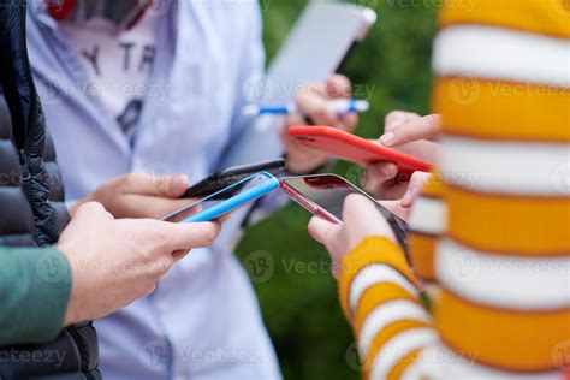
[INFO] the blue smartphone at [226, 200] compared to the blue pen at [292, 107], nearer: the blue smartphone
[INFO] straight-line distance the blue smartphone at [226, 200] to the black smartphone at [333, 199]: 10 cm
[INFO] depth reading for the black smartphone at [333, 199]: 107 cm
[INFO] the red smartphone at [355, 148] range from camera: 115 cm
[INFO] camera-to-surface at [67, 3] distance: 140 cm
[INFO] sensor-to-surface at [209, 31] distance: 153 cm
